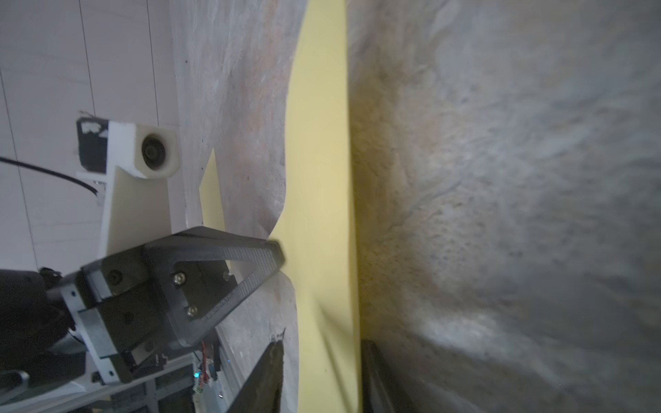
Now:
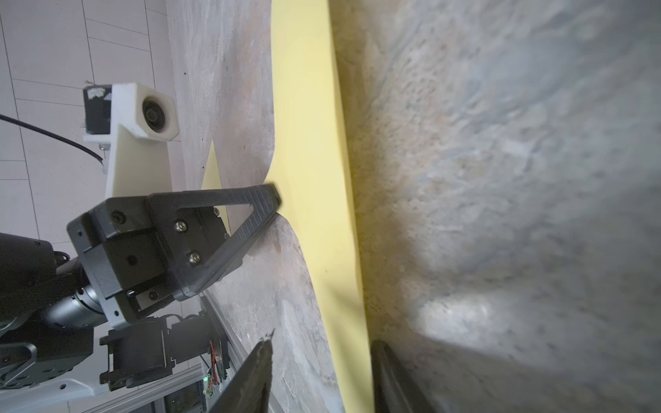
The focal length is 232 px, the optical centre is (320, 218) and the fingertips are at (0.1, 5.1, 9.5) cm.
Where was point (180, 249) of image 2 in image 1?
[178, 302]
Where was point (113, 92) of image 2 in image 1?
[109, 130]
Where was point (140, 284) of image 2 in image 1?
[135, 343]
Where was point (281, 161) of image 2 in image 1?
[288, 222]
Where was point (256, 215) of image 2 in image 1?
[258, 273]
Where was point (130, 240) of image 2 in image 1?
[126, 296]
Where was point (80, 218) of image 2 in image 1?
[72, 276]
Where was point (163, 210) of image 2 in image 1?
[161, 263]
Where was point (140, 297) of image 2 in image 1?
[136, 351]
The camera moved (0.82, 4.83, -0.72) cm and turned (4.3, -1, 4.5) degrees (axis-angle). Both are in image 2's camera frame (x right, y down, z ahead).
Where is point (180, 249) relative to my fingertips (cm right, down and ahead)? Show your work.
Same point in image 1: (178, 302)
Lens distortion: small
Without the rotation = (178, 302) rotated by (-4.3, 1, -4.5) degrees = (187, 332)
Shift in y = 332 - 249 = 83 px
Pixels from centre = 332 - 218 = 114 px
Depth = (focal length * move down - pixels from centre * move ahead) / shift = (232 * 4.83 - 114 * (-0.72)) / 83 = (1120.56 - (-82.08)) / 83 = 1202.64 / 83 = 14.5 cm
Right of the camera = (x - centre x) * depth / focal length = (180 - 320) * 14.5 / 232 = -8.8 cm
Down from the camera = (y - centre y) * depth / focal length = (249 - 218) * 14.5 / 232 = 1.9 cm
Offset = (right, down, depth) - fingertips = (-8.8, 1.9, 14.5) - (0.1, 5.1, 9.5) = (-8.9, -3.2, 5.0) cm
Between the fingers? no
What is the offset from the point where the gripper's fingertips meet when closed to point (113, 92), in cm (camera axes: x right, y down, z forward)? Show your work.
Same point in image 1: (109, 130)
Lens distortion: small
Without the rotation = (109, 130) rotated by (-4.3, 1, -4.5) degrees = (116, 166)
Shift in y = 166 - 92 = 74 px
Pixels from centre = 166 - 218 = -52 px
Depth = (focal length * move down - pixels from centre * move ahead) / shift = (232 * 4.83 - (-52) * (-0.72)) / 74 = (1120.56 - 37.44) / 74 = 1083.12 / 74 = 14.6 cm
Right of the camera: about -13.1 cm
Down from the camera: about -7.5 cm
Offset = (right, down, depth) - fingertips = (-13.1, -7.5, 14.6) - (0.1, 5.1, 9.5) = (-13.2, -12.6, 5.1) cm
Between the fingers? no
